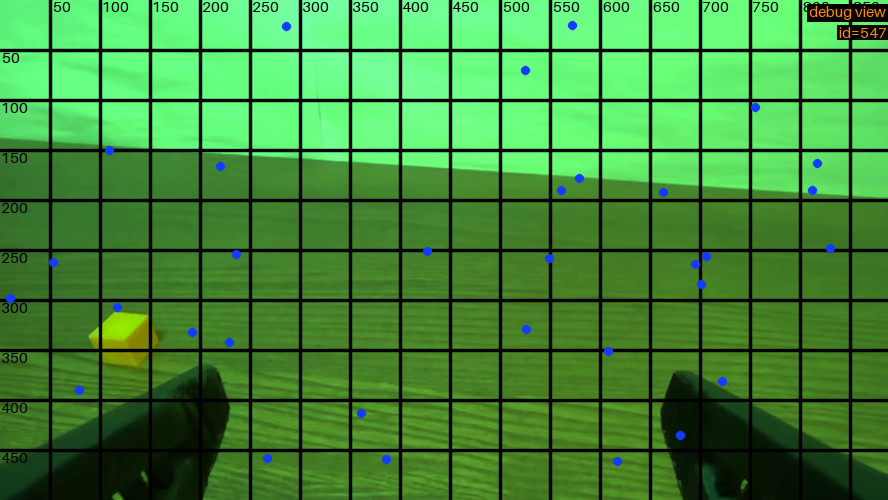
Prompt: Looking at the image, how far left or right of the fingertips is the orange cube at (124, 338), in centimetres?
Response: From here, 22.1 cm to the left.

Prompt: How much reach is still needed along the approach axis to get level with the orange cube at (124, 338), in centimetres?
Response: Roughly 16.8 cm ahead of the tips.

